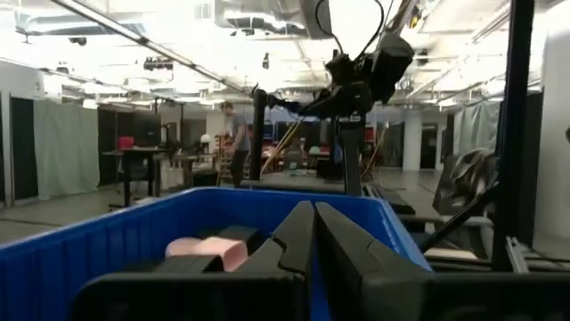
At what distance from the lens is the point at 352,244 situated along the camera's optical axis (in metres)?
0.07

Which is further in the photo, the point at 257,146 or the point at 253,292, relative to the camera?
the point at 257,146

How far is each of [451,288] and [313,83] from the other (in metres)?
6.13

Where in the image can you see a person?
(239, 134)

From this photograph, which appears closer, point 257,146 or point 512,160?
point 512,160

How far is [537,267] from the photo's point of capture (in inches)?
28.00

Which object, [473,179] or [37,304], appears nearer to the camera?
[37,304]

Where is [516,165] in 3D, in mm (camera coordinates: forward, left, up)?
(707, -567, -5)

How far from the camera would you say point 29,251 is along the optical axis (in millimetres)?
321

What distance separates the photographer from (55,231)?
0.35m

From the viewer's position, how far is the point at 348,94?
53.5cm

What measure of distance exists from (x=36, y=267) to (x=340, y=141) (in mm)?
686

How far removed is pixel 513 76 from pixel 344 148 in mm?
431

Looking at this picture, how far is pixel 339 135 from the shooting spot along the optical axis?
2.687 feet

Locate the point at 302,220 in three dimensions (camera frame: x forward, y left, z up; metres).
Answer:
(0.086, -0.004, -0.017)

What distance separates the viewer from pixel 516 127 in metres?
0.69

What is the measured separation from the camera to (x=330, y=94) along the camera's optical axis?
58.6cm

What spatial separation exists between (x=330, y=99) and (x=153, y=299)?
0.54 metres
